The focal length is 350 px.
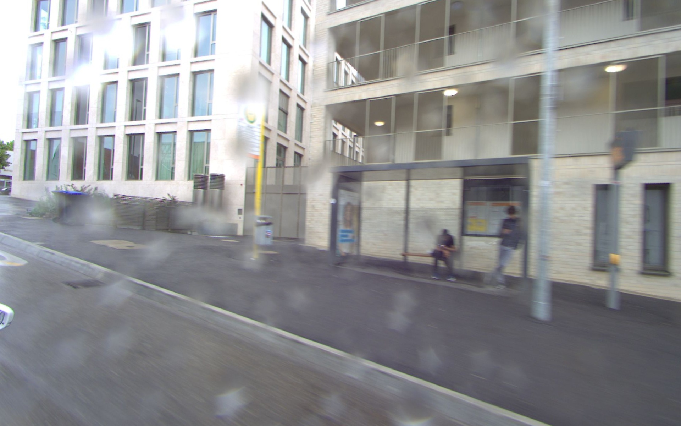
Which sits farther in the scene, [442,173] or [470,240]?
[470,240]

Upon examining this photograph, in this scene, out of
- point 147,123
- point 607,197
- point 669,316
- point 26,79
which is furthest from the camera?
point 26,79

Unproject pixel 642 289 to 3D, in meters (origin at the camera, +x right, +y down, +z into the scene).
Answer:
(7.42, 1.59, 8.65)

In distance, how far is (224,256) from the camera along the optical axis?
8731 mm

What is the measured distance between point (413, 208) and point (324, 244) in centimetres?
364

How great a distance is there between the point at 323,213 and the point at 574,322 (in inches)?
353

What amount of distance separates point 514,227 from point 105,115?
96.2 feet

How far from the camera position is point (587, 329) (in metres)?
5.31

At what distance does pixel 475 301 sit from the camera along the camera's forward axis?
20.8ft

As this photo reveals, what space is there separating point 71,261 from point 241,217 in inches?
585

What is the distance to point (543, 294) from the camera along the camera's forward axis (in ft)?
18.1

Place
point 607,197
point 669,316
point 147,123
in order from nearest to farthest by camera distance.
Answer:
point 669,316, point 607,197, point 147,123

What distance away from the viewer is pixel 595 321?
578 cm

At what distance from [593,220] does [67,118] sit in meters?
33.2

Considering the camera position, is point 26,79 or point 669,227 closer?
point 669,227

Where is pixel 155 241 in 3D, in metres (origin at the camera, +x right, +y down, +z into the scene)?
(-5.28, 0.52, 9.89)

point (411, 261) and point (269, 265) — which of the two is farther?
point (411, 261)

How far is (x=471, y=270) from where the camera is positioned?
10350mm

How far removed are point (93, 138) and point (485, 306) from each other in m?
29.3

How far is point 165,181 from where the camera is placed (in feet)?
76.6

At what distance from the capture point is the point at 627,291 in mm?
8773

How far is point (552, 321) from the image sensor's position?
5.47 m

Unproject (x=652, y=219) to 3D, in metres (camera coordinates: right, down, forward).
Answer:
(8.90, -0.08, 10.05)
